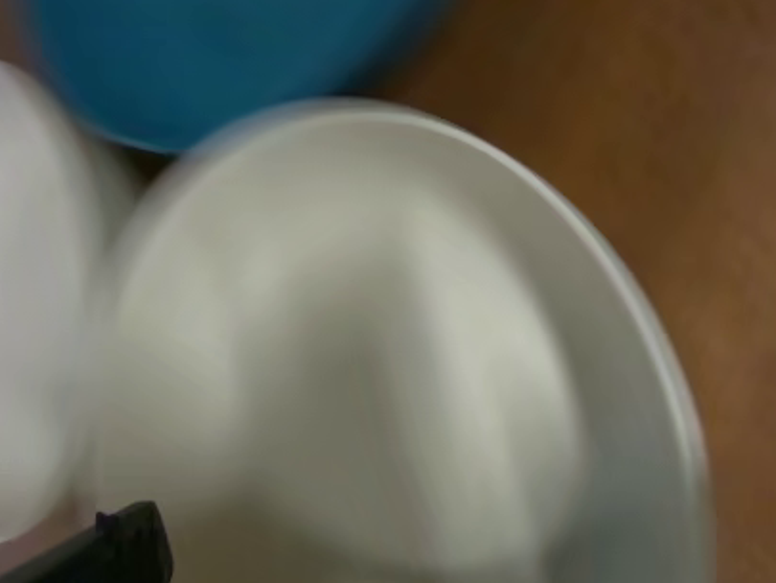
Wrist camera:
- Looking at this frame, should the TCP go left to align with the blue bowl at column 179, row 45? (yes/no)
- Yes
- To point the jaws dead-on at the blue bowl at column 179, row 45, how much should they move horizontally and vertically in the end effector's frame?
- Left by 11.6 centimetres / up by 6.4 centimetres
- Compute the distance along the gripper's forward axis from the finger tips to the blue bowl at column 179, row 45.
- 19.7 centimetres
